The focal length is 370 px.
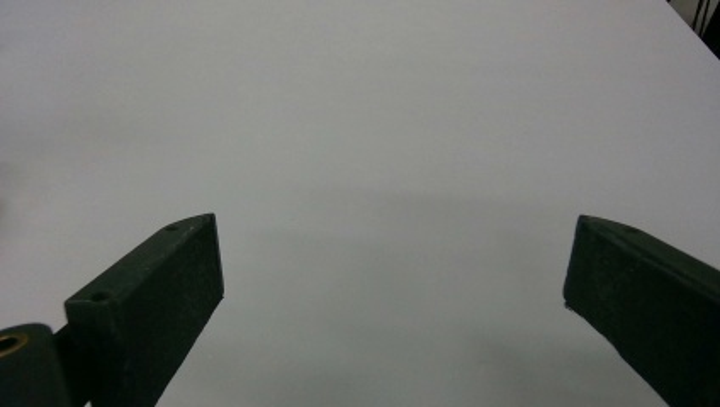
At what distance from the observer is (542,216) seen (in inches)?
5.75

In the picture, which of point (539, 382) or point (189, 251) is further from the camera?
point (539, 382)

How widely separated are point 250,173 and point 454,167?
0.316 feet

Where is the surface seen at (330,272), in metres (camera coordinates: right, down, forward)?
(-0.011, 0.026, 0.136)

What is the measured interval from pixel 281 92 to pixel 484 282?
0.166 meters

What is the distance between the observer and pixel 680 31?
9.62 inches

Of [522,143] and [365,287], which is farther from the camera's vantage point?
[522,143]

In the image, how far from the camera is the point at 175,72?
0.260 meters

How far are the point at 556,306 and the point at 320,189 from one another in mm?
103

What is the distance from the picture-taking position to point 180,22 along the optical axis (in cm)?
32.6

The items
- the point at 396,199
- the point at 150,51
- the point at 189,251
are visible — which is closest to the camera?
the point at 189,251

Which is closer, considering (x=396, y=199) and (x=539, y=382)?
(x=539, y=382)

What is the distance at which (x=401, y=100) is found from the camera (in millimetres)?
212

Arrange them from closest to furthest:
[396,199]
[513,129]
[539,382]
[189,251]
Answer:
1. [189,251]
2. [539,382]
3. [396,199]
4. [513,129]

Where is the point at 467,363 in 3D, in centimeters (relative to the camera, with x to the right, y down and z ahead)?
(3.2, 4.8, 11.0)

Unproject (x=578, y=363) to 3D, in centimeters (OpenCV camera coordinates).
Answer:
(6.4, 4.7, 10.8)

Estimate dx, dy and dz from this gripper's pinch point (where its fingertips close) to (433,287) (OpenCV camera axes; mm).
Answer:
(17, 23, 16)

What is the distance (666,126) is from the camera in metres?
0.179

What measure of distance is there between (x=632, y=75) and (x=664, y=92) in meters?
0.021

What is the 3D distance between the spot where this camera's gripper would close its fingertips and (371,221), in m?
0.039

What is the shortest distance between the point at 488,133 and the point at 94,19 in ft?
1.263

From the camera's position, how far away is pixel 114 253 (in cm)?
15.0

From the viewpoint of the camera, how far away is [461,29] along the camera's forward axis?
27.3cm

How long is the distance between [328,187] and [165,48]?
21.8 centimetres

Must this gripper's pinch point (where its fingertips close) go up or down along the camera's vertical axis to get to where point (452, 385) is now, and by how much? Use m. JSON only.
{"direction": "down", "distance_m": 0.046}

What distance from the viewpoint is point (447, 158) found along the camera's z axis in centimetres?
17.4

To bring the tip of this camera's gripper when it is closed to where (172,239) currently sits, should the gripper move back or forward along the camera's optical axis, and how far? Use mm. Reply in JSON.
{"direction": "back", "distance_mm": 43}
